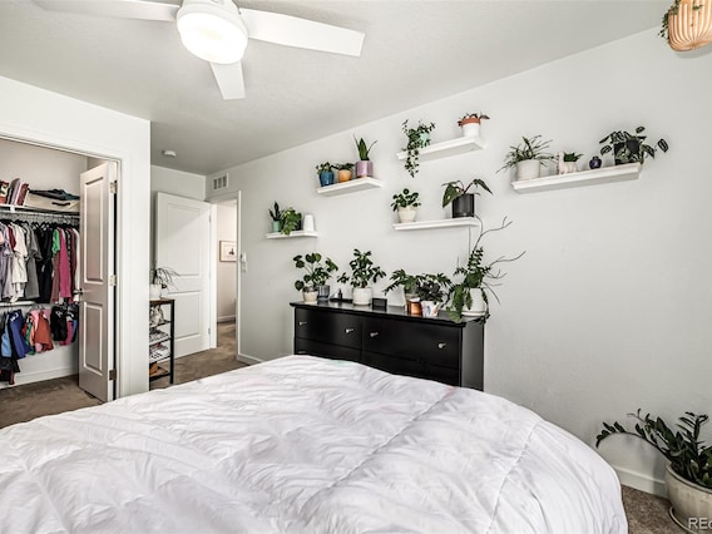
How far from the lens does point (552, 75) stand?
7.45ft

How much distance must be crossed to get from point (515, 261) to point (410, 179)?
107 centimetres

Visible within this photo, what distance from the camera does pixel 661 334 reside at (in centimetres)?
190

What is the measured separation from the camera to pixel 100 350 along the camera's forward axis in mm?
3356

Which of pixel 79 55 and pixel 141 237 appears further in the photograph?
pixel 141 237

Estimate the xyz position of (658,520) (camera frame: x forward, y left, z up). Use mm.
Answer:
(1737, -1471, -1232)

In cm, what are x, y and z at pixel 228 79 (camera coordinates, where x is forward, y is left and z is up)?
(193, 66, 97)

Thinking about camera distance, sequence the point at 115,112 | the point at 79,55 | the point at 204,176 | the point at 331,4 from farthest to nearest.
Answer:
1. the point at 204,176
2. the point at 115,112
3. the point at 79,55
4. the point at 331,4

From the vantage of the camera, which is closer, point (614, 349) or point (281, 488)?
point (281, 488)

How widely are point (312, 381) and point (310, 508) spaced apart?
32.8 inches

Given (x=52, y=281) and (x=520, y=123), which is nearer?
(x=520, y=123)

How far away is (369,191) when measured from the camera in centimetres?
328

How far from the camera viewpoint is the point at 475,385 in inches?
97.3

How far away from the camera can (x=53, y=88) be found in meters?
2.78

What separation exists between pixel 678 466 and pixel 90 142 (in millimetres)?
4379

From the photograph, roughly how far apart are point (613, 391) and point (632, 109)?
5.22 feet

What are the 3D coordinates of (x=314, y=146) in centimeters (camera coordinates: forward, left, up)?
(377, 42, 123)

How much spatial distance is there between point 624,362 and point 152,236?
490cm

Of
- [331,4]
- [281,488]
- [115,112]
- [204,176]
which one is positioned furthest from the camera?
[204,176]

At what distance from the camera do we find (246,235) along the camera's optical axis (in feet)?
15.0

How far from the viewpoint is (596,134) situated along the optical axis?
83.0 inches

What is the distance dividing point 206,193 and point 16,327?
2517mm

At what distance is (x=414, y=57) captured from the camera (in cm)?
223
